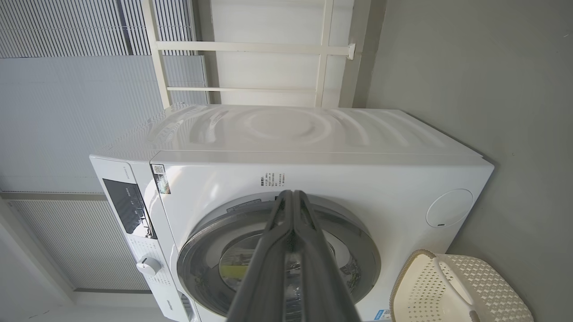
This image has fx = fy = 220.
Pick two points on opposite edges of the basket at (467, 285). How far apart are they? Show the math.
Actual span ≈ 22.7 cm
Opposite edges: (394, 285), (509, 285)
Span in the image = 509 - 394 = 115 px
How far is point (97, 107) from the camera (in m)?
1.03
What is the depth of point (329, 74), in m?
1.05
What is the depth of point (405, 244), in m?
0.48
